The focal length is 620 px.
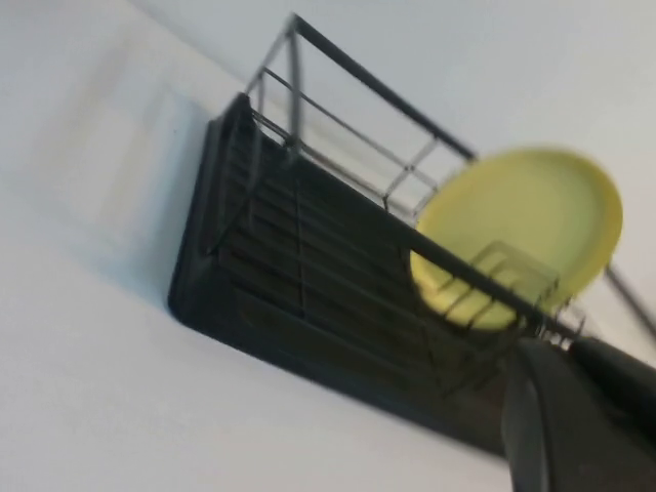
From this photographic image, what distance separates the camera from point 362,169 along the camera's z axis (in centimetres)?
82.6

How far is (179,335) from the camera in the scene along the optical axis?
15.39 inches

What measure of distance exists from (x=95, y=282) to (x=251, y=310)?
0.098 m

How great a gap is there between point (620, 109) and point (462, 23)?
243mm

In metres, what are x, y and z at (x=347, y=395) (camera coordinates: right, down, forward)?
(0.019, 0.100, 0.439)

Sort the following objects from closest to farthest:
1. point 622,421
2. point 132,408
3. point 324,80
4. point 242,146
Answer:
point 622,421
point 132,408
point 242,146
point 324,80

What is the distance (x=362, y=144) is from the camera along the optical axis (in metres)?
0.820

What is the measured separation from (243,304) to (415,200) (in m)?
0.499

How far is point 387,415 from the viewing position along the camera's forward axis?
0.452m

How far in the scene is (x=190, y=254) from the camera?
431mm

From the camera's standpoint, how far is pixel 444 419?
1.522 ft

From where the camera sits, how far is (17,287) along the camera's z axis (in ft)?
1.125

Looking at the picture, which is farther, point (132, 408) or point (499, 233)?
point (499, 233)

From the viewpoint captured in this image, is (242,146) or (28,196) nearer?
(28,196)

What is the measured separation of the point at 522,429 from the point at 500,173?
48.9 cm

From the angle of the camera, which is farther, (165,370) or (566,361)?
(165,370)

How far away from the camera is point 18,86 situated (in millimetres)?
485

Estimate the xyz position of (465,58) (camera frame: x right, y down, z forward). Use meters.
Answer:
(0.176, -0.238, 0.761)

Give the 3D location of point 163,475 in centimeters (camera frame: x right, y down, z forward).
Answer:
(-7.8, 10.9, 30.9)

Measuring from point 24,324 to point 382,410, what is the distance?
24.8 centimetres

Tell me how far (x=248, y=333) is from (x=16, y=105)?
0.248 metres

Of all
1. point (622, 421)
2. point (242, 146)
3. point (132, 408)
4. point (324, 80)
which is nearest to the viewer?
point (622, 421)

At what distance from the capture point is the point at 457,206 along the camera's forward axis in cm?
57.8
